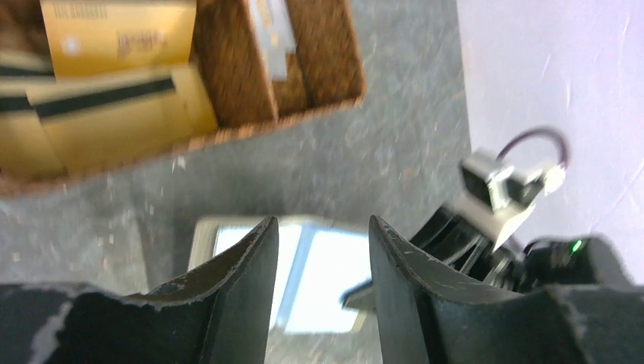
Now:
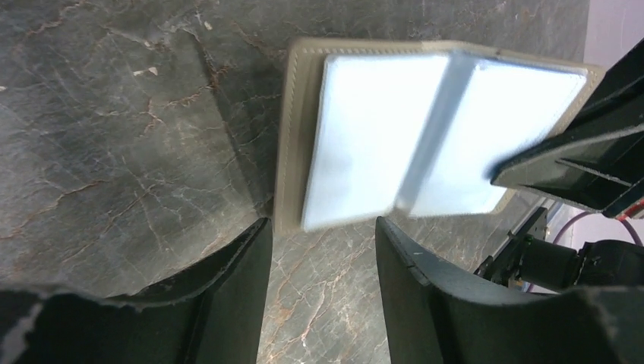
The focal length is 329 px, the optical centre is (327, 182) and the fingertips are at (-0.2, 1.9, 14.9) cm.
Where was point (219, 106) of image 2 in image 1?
[151, 259]
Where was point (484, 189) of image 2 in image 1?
[340, 312]
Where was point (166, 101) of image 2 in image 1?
[116, 259]
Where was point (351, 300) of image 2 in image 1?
out of view
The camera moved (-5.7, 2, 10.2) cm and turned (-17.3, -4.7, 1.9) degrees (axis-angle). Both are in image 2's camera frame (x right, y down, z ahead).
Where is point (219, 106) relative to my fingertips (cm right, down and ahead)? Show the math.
Same point in image 1: (151, 259)
Lens distortion: small
Corrected for the turn = (151, 259) rotated by (17.3, 4.7, -1.9) degrees = (189, 162)
Parallax in y = 162 − 106 = 56 px
Pixels from centre = 162 − 182 = -20 px
Depth = (focal length × move down − pixels from centre × move ahead) ÷ parallax = (329 × 2 − (-20) × 10.2) ÷ 56 = (658 − (-204)) ÷ 56 = 862 ÷ 56 = 15.4 cm
Right of the camera = (x − centre x) × depth ÷ focal length = (219 − 327) × 15.4 ÷ 329 = -5.1 cm
Down from the camera = (y − centre y) × depth ÷ focal length = (106 − 182) × 15.4 ÷ 329 = -3.6 cm
From the fingertips = (right, down, depth) − fingertips = (-5.1, -3.6, 15.4) − (-0.2, 1.9, 14.9) = (-4.9, -5.5, 0.5) cm
If I closed now, would that point be between the fingertips? no
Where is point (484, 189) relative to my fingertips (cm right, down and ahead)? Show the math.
Same point in image 1: (340, 312)
Lens distortion: small
Corrected for the turn = (340, 312) rotated by (17.3, 4.7, -1.9) degrees = (368, 206)
Parallax in x = 368 − 484 = -116 px
Pixels from centre = 368 − 327 = 41 px
Depth = (focal length × move right − pixels from centre × move ahead) ÷ parallax = (329 × (-5.7) − 41 × 10.2) ÷ (-116) = (-1875.3 − 418.2) ÷ (-116) = -2293.5 ÷ (-116) = 19.8 cm
Right of the camera = (x − centre x) × depth ÷ focal length = (484 − 327) × 19.8 ÷ 329 = 9.4 cm
Down from the camera = (y − centre y) × depth ÷ focal length = (189 − 182) × 19.8 ÷ 329 = 0.4 cm
From the fingertips = (right, down, depth) − fingertips = (9.4, 0.4, 19.8) − (-0.2, 1.9, 14.9) = (9.6, -1.5, 4.9) cm
If I closed now, would that point be between the fingertips? no
